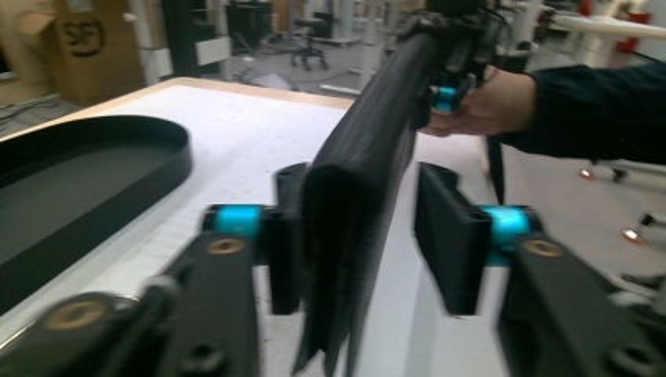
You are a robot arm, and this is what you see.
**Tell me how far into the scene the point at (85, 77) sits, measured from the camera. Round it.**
7 ft.

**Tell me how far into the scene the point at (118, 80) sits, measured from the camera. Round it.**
8 ft.

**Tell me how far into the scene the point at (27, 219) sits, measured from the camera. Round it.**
1 ft.

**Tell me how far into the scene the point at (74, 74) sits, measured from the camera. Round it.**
7 ft.

